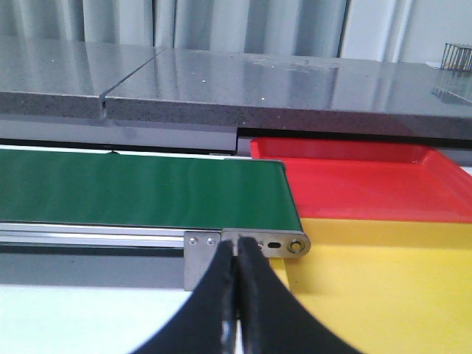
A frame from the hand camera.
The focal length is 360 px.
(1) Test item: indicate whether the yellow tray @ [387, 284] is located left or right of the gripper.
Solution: right
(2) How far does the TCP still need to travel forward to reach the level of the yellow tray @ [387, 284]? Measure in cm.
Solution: It's 20.6 cm.
